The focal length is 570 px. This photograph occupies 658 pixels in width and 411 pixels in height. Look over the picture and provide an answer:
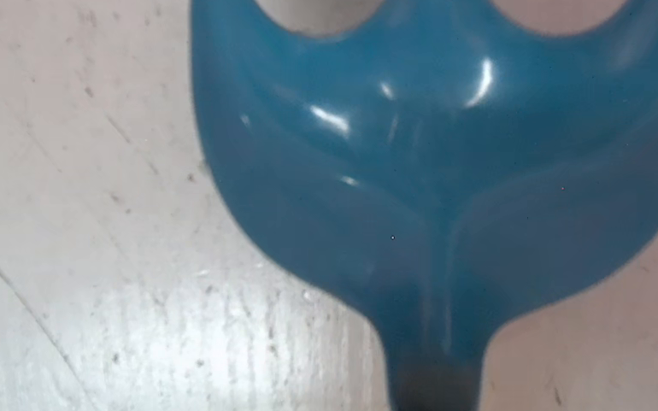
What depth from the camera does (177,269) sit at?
12.0 cm

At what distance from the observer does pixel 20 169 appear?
0.395 ft

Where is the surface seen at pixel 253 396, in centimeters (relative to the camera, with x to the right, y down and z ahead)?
(-1.4, 3.6, 12.4)

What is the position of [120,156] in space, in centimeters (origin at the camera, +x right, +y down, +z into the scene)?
(-3.7, -0.9, 11.6)

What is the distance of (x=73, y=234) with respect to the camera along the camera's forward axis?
12.2 centimetres

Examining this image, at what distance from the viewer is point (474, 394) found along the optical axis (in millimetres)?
80

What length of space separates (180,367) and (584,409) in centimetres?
8.2

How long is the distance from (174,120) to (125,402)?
0.056m

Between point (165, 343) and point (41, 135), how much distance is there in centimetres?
4.3

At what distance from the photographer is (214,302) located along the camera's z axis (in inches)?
4.74

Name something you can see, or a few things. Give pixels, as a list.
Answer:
- dark blue rake (452, 170)

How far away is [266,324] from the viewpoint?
12.0cm

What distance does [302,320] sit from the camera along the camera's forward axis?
11.8cm

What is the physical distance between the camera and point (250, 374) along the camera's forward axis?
0.123m
